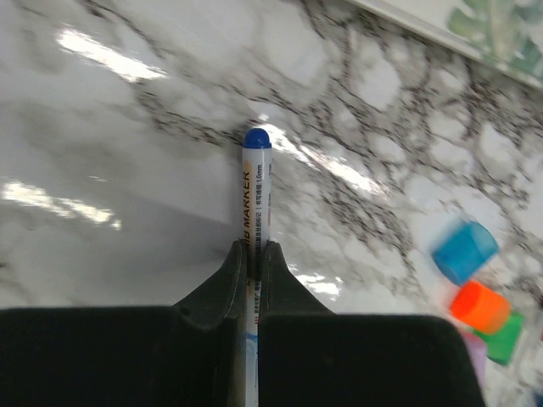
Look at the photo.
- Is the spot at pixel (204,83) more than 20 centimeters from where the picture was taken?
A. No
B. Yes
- A
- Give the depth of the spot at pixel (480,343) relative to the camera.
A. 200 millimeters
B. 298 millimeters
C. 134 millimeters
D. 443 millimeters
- A
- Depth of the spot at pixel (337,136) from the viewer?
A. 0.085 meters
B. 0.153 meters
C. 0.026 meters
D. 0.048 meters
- B
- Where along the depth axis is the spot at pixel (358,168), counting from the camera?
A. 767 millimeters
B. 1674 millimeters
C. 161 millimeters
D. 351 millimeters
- C
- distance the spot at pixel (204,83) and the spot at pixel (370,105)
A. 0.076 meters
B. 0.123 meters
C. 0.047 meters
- A
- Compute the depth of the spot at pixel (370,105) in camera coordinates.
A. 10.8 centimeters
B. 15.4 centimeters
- B
